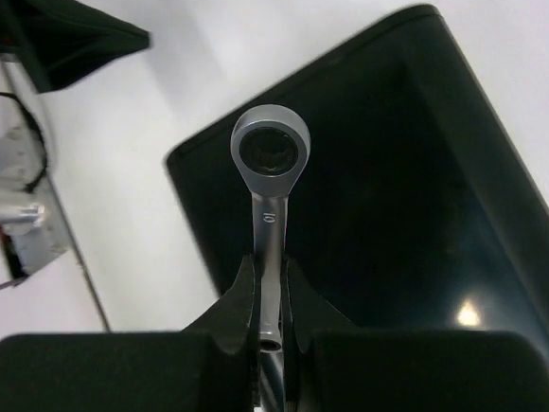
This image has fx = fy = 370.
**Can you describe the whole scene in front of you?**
My dark gripper is holding a silver ratcheting wrench upright, with its ring end pointing away from me. Behind it is a large, flat, dark object with rounded corners on a white surface, with a bright light reflected in it. Some blurry metal parts and a black cable are at the left edge, and a black object pokes in at the top left.

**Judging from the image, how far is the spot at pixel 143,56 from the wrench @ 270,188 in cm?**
43.5 centimeters.

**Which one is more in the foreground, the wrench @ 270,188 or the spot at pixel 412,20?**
The wrench @ 270,188.

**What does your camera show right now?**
A silver wrench is gripped between black fingers, above a dark, flat object on a white surface.

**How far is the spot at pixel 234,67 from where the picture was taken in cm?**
42.6 centimeters.

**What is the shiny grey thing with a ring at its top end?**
It's a wrench.

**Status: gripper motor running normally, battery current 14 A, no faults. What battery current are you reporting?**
14 A

